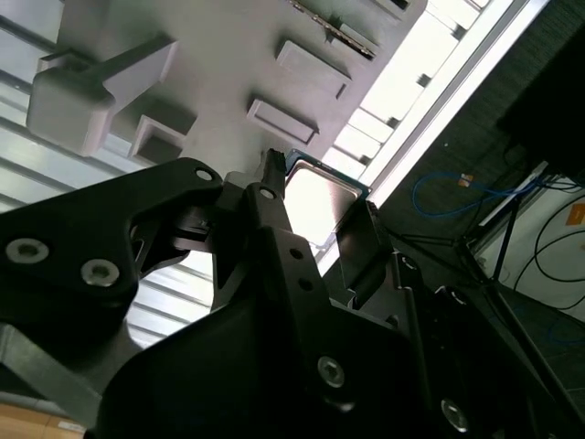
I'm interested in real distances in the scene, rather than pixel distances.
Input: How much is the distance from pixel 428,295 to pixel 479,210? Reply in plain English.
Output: The segment joining pixel 428,295 and pixel 479,210 has a length of 1424 mm.
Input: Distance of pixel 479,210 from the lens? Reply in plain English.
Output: The distance between the lens and pixel 479,210 is 1359 mm.
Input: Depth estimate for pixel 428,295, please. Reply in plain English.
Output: The distance from the camera to pixel 428,295 is 104 mm.
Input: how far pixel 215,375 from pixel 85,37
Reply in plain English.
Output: The vector from pixel 215,375 to pixel 85,37 has a length of 287 mm.
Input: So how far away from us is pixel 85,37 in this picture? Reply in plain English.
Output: The camera depth at pixel 85,37 is 259 mm.
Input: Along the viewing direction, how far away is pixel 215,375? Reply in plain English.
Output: The distance from the camera to pixel 215,375 is 62 mm.
